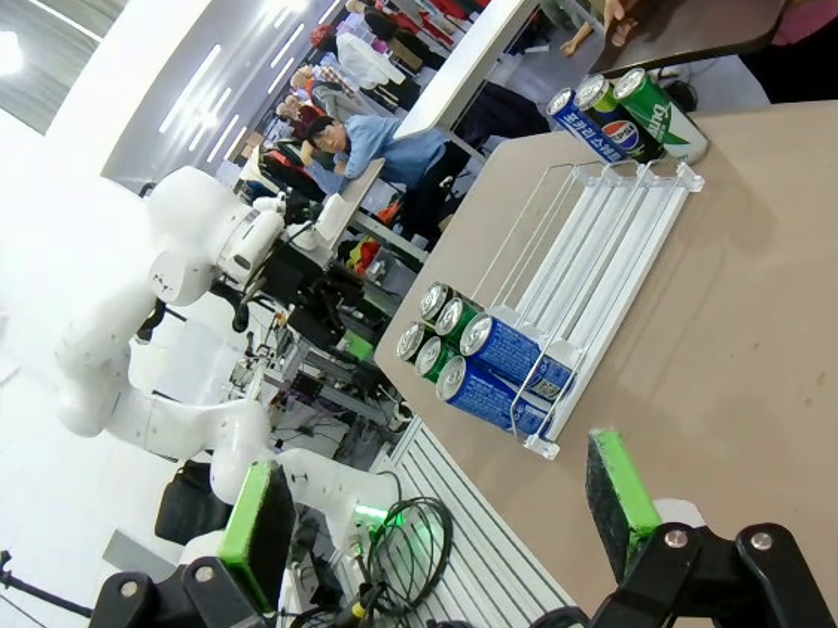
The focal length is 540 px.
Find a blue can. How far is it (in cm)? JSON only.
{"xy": [497, 345], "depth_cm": 56.3}
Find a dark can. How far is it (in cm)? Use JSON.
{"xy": [593, 95], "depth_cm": 65.0}
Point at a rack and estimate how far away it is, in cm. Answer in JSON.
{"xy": [567, 293], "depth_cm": 72.1}
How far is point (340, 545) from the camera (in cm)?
106.0
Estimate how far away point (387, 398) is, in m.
2.91
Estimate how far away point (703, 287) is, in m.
0.54
